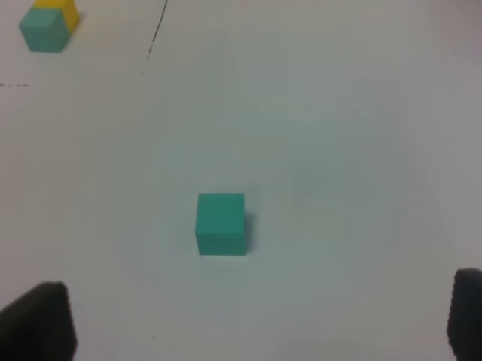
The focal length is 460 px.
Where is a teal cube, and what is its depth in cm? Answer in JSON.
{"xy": [221, 224], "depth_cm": 37.7}
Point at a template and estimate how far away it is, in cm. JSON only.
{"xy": [47, 26], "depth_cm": 53.9}
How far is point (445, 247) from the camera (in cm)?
40.3
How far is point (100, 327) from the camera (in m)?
0.35
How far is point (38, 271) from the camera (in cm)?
38.4
